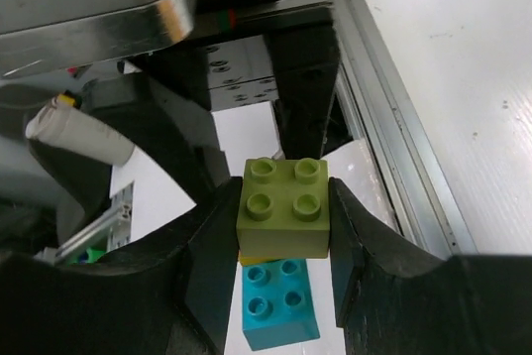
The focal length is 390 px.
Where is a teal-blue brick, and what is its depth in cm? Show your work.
Pixel: (278, 315)
Edges: (243, 310), (311, 297)
Size in the image = √((311 - 243)² + (310 - 297)²) = 69 px
Physical size ≈ 3.0 cm
Distance from the camera = focal length × physical size / size in the image = 390 × 3.0 / 69 = 17.0 cm
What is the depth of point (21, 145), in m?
2.618
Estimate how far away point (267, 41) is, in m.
0.126
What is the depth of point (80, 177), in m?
1.703
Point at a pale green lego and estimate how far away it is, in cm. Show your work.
Pixel: (283, 223)
Edges: (282, 258), (284, 160)
Size in the image = √((284 - 282)² + (258 - 160)²) = 98 px
Physical size ≈ 3.5 cm
Distance from the camera = focal length × physical size / size in the image = 390 × 3.5 / 98 = 13.9 cm
